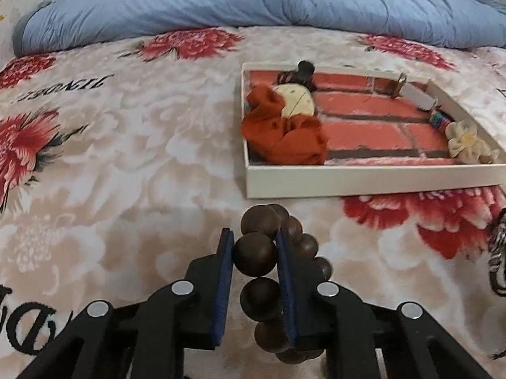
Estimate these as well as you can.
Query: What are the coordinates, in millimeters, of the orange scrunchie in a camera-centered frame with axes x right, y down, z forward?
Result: [34, -23, 227]
